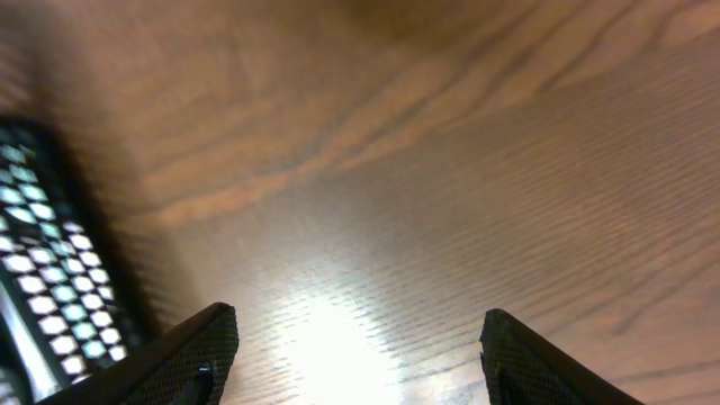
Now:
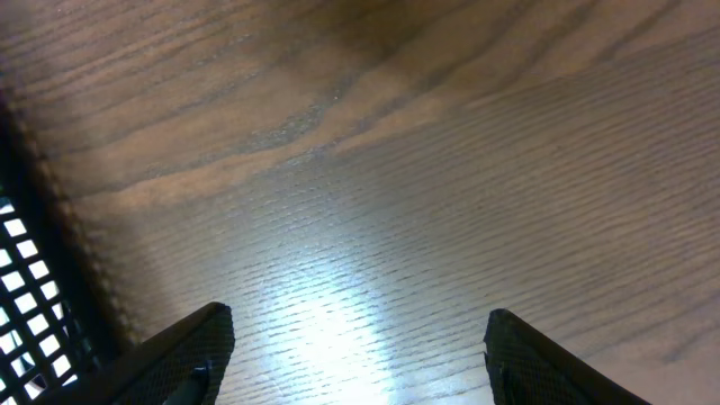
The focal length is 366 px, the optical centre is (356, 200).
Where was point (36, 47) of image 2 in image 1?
[95, 99]
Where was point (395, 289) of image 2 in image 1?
[388, 283]
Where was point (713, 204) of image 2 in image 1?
[640, 201]
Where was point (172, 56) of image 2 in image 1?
[202, 101]
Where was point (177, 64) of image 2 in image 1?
[206, 107]
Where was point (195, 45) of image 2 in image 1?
[220, 92]
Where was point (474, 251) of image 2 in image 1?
[451, 248]
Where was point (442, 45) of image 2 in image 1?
[416, 85]
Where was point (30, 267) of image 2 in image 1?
[91, 273]
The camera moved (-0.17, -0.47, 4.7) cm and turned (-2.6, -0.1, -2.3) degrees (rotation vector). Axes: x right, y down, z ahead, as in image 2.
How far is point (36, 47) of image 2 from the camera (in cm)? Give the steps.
In image 1: (95, 99)
Lens distortion: small
With the camera's turn undone = (95, 99) rotated by (2.6, 0.1, 2.3) degrees = (97, 70)
Shift in x = 97 - 36 = 61 px
Pixels from centre = 97 - 356 = -259 px
Depth = (focal length · move right - pixels from centre · move ahead) / shift = (366 · (-0.17) - (-259) · 4.7) / 61 = (-62.22 - (-1217.3)) / 61 = 1155.08 / 61 = 18.9 cm
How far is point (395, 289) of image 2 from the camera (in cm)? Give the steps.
In image 1: (388, 283)
Lens distortion: small
With the camera's turn undone = (388, 283) rotated by (2.6, 0.1, 2.3) degrees = (385, 267)
Shift in y = 267 - 289 = -22 px
Pixels from centre = 267 - 200 = 67 px
Depth = (focal length · move down - pixels from centre · move ahead) / shift = (366 · (-0.47) - 67 · 4.7) / (-22) = (-172.02 - 314.9) / (-22) = -486.92 / (-22) = 22.1 cm
